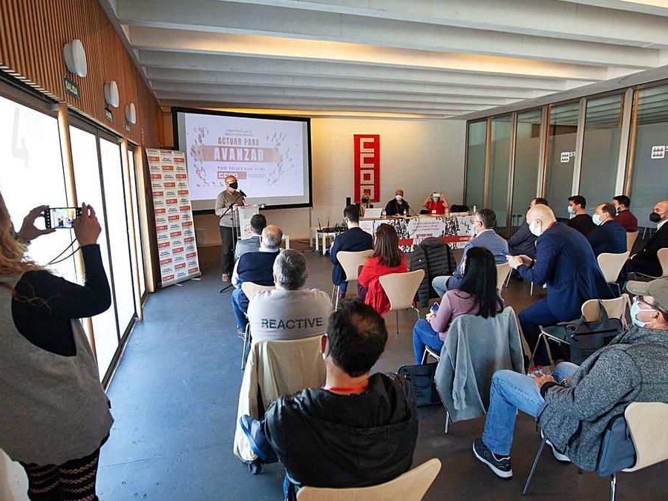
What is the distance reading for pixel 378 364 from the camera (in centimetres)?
342

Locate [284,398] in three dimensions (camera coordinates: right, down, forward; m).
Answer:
(-0.17, 0.49, 1.34)

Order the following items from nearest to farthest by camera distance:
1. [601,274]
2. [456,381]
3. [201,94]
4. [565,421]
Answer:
[565,421] → [456,381] → [601,274] → [201,94]

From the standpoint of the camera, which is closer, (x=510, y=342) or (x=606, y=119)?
(x=510, y=342)

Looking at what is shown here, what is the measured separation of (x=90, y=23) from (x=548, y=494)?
4266 mm

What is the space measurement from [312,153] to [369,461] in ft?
30.5

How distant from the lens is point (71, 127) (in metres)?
2.57

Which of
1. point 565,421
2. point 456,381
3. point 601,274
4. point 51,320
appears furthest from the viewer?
point 601,274

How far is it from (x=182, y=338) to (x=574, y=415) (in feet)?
10.9

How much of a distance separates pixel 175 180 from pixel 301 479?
18.4 feet

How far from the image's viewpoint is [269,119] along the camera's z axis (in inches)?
324

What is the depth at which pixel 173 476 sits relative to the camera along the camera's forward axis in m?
2.15

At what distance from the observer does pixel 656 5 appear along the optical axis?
3.76 m

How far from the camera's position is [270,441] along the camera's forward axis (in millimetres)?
1331

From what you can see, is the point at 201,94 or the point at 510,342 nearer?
the point at 510,342

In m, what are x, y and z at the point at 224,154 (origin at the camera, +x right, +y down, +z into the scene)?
(-2.10, -1.82, 7.58)

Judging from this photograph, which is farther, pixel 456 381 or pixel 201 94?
pixel 201 94

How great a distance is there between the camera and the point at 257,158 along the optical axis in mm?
8119

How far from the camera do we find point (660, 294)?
1.64m

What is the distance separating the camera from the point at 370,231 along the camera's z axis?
7252 millimetres

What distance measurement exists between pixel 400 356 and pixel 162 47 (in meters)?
4.15

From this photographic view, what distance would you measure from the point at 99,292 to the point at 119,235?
323cm

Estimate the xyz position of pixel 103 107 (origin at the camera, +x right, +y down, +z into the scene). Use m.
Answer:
(-1.95, -1.21, 3.30)
